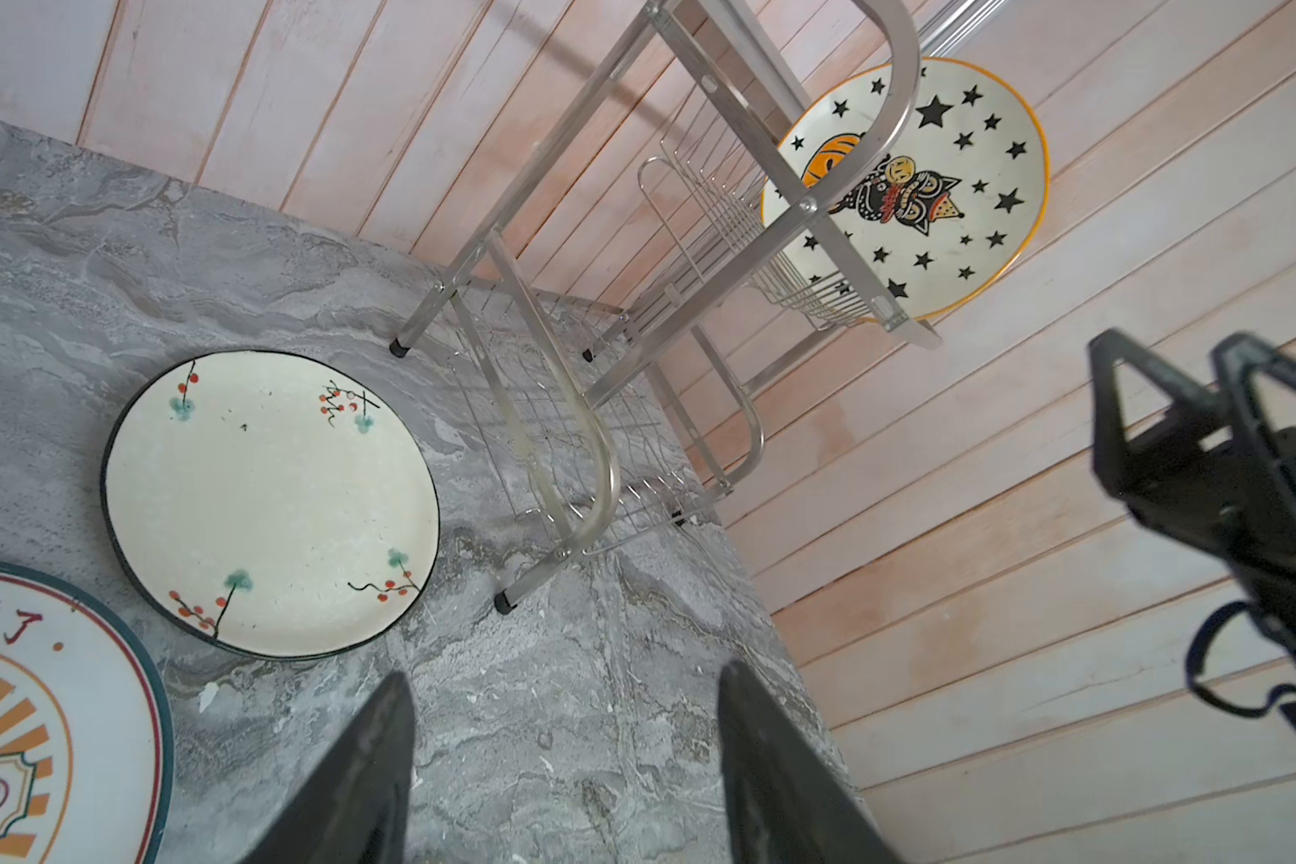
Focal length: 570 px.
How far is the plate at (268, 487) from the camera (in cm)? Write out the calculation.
Physical span ≈ 19.1 cm
Edges: (270, 351), (270, 657)
Span in the image = 657 - 351 = 306 px
Depth = focal length * physical span / span in the image = 570 * 19.1 / 306 = 35.6 cm
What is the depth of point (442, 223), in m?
0.63
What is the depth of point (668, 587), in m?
0.60
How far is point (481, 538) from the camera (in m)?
0.46
